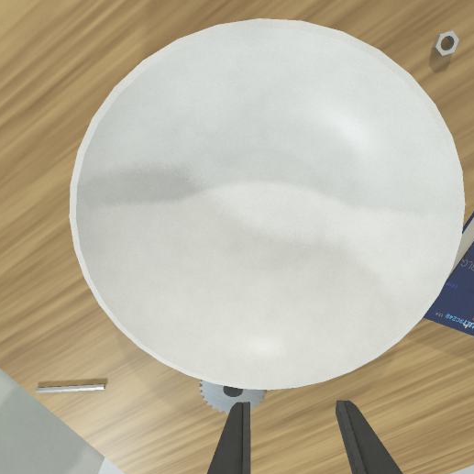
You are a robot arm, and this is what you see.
* **distance from fingertips to the driver bit:** 24 cm.
* **the nut side-to-side offset from the jaws:** Right: 9 cm.
* **fingertip distance (the bowl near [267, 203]):** 14 cm.
